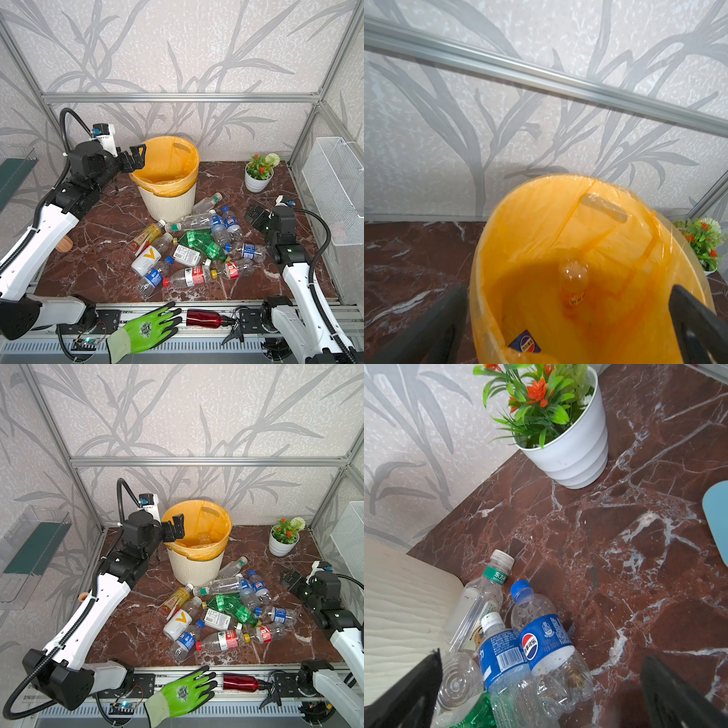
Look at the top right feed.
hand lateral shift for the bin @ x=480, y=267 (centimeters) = 7.7 to the left
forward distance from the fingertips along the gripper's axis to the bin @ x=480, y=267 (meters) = 0.070
